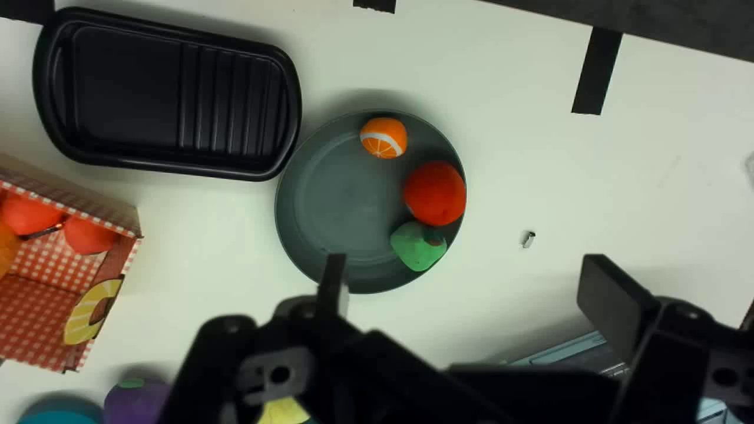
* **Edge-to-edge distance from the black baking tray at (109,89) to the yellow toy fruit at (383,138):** 71 mm
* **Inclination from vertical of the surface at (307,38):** 90°
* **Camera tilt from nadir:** 26°
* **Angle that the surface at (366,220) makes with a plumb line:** 89°
